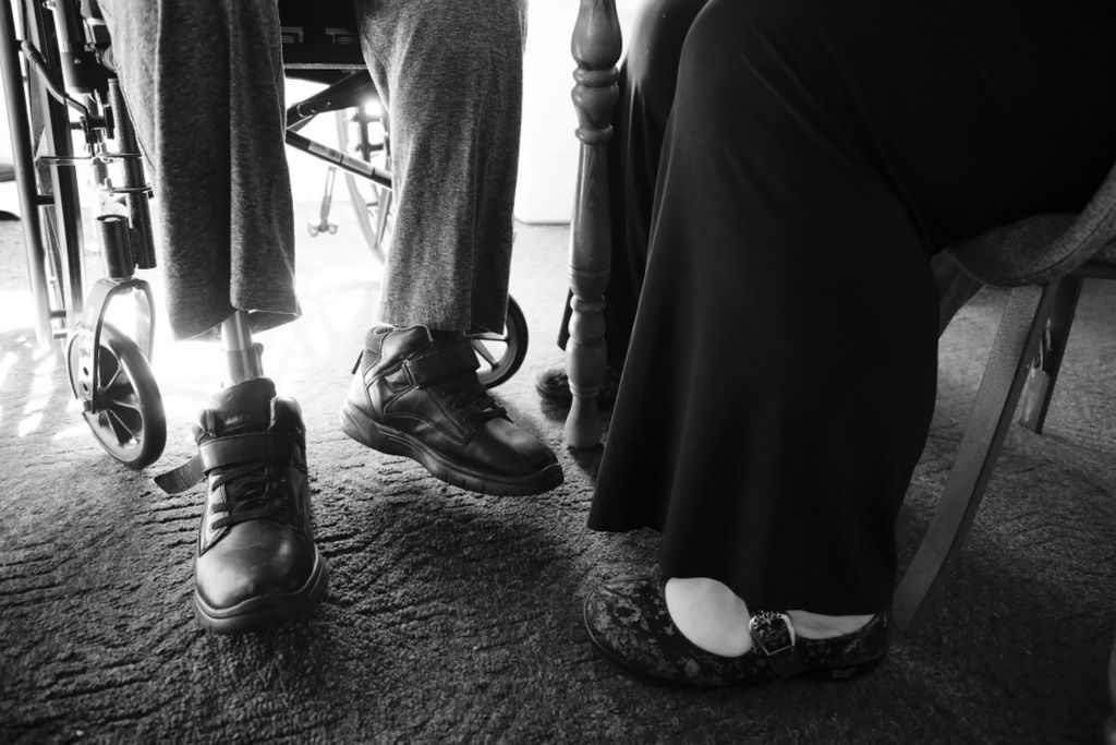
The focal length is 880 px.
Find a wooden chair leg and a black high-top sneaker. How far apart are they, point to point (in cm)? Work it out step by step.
Wooden chair leg: pixel (975, 446), depth ~ 73.4 cm
Black high-top sneaker: pixel (251, 513), depth ~ 80.0 cm
Difference in the image plane ~ 63.4 cm
Depth difference = 80.0 - 73.4 = 6.6 cm
Distance = sqrt(difference in the image plane**2 + depth difference**2) = sqrt(63.4**2 + 6.6**2) = 63.7 cm
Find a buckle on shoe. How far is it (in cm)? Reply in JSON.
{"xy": [776, 643], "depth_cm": 70.9}
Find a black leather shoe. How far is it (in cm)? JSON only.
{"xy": [689, 664], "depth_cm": 71.2}
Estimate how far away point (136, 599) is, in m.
0.786
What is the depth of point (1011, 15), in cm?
59.9
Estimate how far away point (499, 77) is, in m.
0.882
